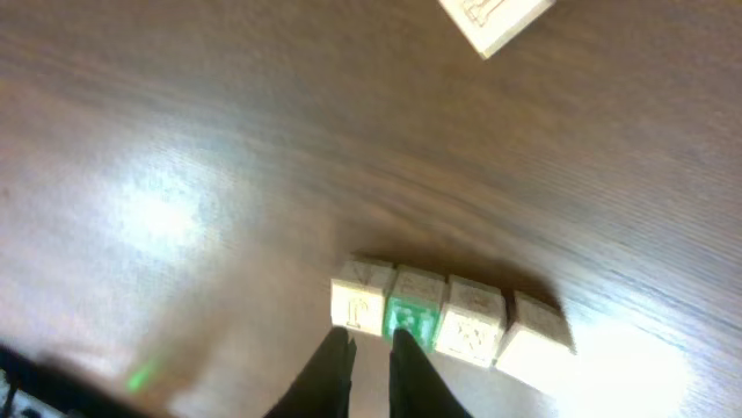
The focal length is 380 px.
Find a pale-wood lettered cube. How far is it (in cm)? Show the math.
Location: (362, 283)
Edge pixels: (351, 328), (367, 259)
Apparent size = √((367 − 351)² + (328 − 259)²) = 71 px
True size ≈ 4.1 cm
Distance = focal length × true size / apparent size = 380 × 4.1 / 71 = 21.9 cm
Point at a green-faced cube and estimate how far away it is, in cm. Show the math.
Location: (415, 297)
Edge pixels: (387, 303), (439, 313)
Apparent size = √((439 − 387)² + (313 − 303)²) = 53 px
True size ≈ 2.8 cm
Distance = focal length × true size / apparent size = 380 × 2.8 / 53 = 20.1 cm
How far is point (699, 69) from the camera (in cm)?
15.6
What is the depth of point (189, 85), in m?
0.23
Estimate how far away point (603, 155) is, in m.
0.18
